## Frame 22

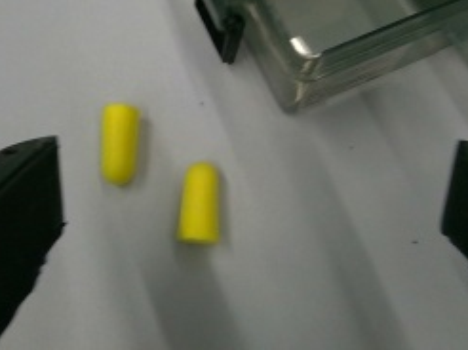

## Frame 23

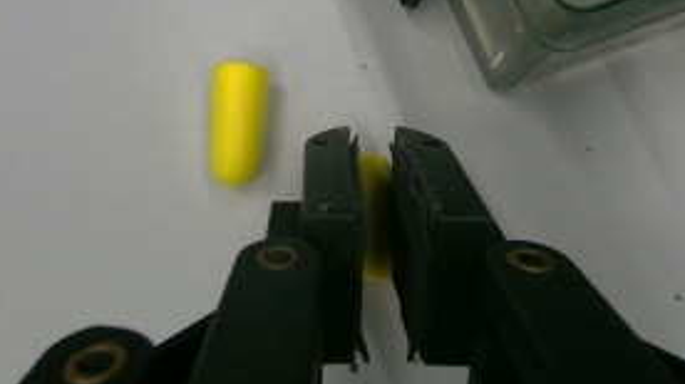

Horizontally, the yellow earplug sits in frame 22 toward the left.
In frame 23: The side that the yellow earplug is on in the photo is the left.
